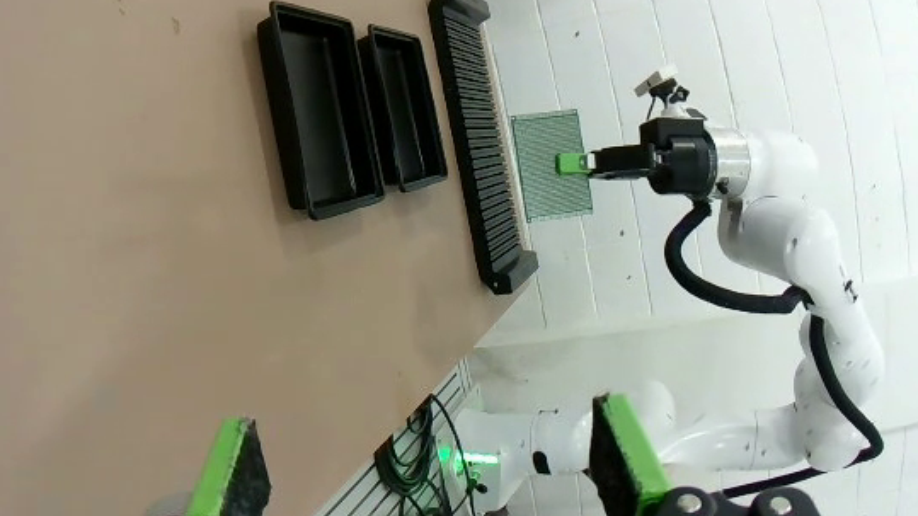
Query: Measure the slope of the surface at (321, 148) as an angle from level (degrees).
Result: 1
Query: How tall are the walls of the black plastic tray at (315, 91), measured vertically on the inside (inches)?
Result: 1.1
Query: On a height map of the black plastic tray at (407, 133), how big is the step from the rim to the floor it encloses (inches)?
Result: 0.9
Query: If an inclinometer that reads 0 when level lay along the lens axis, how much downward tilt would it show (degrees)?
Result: 21
